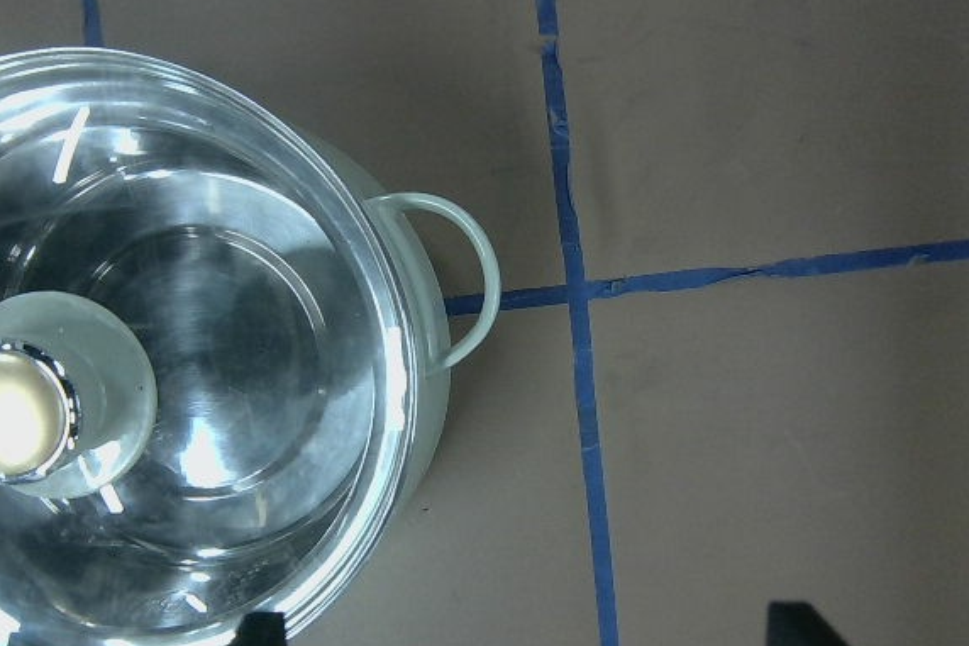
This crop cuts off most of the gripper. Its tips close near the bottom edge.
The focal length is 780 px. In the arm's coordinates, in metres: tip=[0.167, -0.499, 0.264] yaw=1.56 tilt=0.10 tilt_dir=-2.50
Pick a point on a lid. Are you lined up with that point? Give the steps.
Lid: pixel (239, 372)
Spot straight below the gripper: (517, 440)
Offset right in the image ≈ -0.137 m
Offset up in the image ≈ 0.040 m
Image right, in the arm's axes = (cos(yaw), sin(yaw)) = (cos(1.56), sin(1.56)) = (0.011, 1.000)
Image up, in the arm's axes = (-sin(yaw), cos(yaw)) = (-1.000, 0.011)
Move = offset right × image right + offset up × image up = -0.137 × (0.011, 1.000) + 0.040 × (-1.000, 0.011) = (-0.042, -0.137) m
Goal = tip + move = (0.167, -0.499) + (-0.042, -0.137) = (0.125, -0.636) m
Length of the move = √((-0.042)² + (-0.137)²) = 0.143 m
Lined up (within 0.02 m)? 0.143 ≥ 0.02, so no
